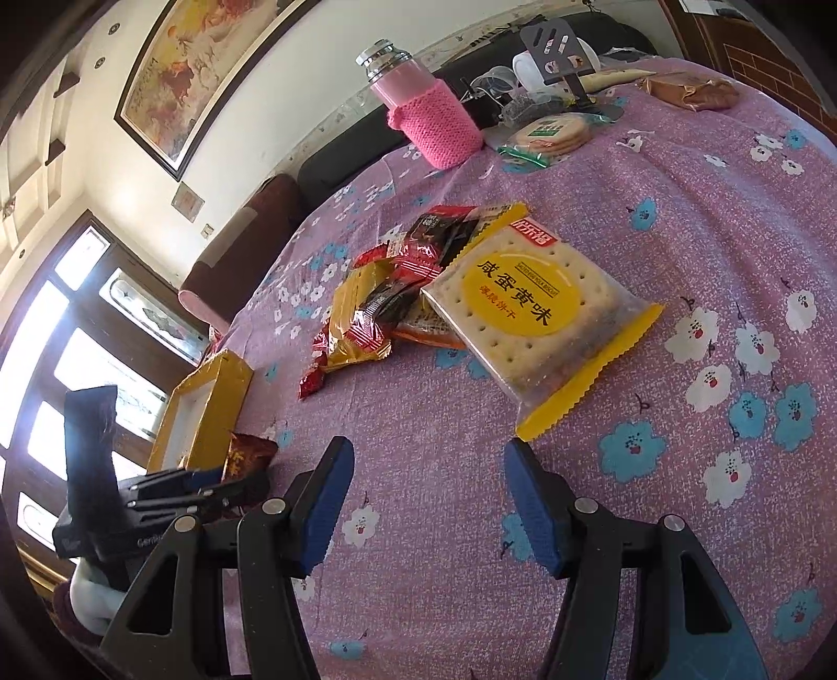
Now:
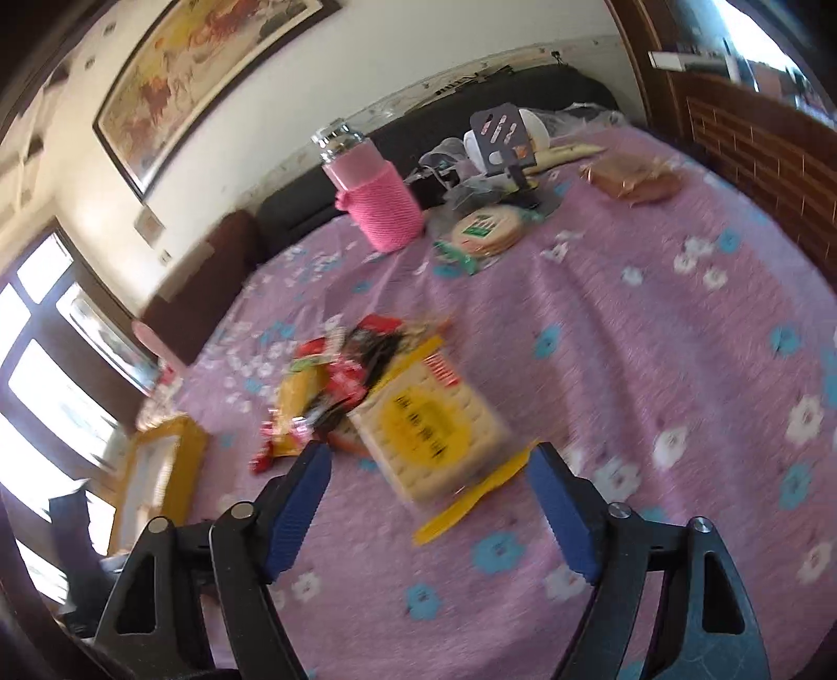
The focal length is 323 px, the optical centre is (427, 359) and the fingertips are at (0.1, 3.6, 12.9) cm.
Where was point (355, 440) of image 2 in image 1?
[428, 328]
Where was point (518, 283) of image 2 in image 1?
[598, 170]
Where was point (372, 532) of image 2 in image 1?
[451, 444]
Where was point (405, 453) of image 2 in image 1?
[497, 323]
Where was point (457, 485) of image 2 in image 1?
[569, 357]
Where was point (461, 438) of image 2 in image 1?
[569, 297]
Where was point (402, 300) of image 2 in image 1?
[470, 199]
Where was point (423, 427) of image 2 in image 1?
[519, 289]
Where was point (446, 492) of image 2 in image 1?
[556, 366]
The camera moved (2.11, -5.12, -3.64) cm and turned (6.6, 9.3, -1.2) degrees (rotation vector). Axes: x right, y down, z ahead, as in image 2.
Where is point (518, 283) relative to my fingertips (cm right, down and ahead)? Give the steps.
In image 1: (598, 170)
Lens distortion: too large to triangulate
Depth by eye ≈ 24.8 cm
Right of the camera ≈ 7.4 cm
Down from the camera ≈ -6.1 cm
From the fingertips = (right, down, depth) - fingertips = (7.4, -6.1, 24.8) - (0.1, 3.6, 12.9) = (7.3, -9.7, 11.9) cm
Between the fingers? no
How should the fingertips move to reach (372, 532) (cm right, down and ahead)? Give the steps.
In image 1: (451, 444)
Lens distortion: too large to triangulate
Depth by eye ≈ 17.5 cm
Right of the camera ≈ -3.3 cm
Down from the camera ≈ 10.5 cm
From the fingertips = (right, down, depth) - fingertips = (-3.3, 10.5, 17.5) - (0.1, 3.6, 12.9) = (-3.4, 6.9, 4.6) cm
Between the fingers? no
